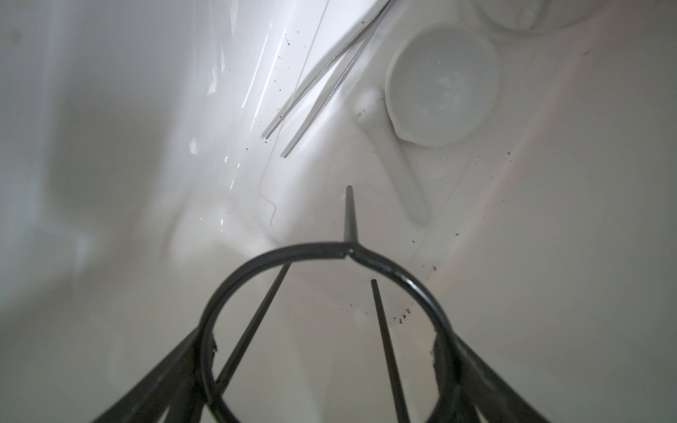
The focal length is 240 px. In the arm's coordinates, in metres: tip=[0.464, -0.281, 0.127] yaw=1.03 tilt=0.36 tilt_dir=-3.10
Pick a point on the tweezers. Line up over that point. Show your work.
Tweezers: at (360, 32)
Spot straight below the gripper: (348, 247)
Offset right in the image ~ 0.008 m
Offset up in the image ~ 0.146 m
Image right, in the arm's axes = (cos(yaw), sin(yaw)) = (cos(1.03), sin(1.03)) = (0.515, 0.857)
Image up, in the arm's axes = (-sin(yaw), cos(yaw)) = (-0.857, 0.515)
Move = offset right * image right + offset up * image up = 0.008 * (0.515, 0.857) + 0.146 * (-0.857, 0.515) = (-0.121, 0.082) m
New position = tip + move = (0.464, -0.281) + (-0.121, 0.082) = (0.343, -0.199) m
Distance to move = sqrt((-0.121)**2 + 0.082**2) = 0.146 m
Already lined up (within 0.02 m)? 0.146 >= 0.02, so no
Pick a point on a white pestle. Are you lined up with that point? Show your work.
White pestle: at (372, 119)
Spot straight below the gripper: (348, 247)
Offset right in the image ~ 0.017 m
Offset up in the image ~ 0.092 m
Image right, in the arm's axes = (cos(yaw), sin(yaw)) = (cos(1.03), sin(1.03)) = (0.515, 0.857)
Image up, in the arm's axes = (-sin(yaw), cos(yaw)) = (-0.857, 0.515)
Move = offset right * image right + offset up * image up = 0.017 * (0.515, 0.857) + 0.092 * (-0.857, 0.515) = (-0.070, 0.062) m
New position = tip + move = (0.464, -0.281) + (-0.070, 0.062) = (0.394, -0.219) m
Distance to move = sqrt((-0.070)**2 + 0.062**2) = 0.094 m
Lined up (within 0.02 m)? 0.094 >= 0.02, so no
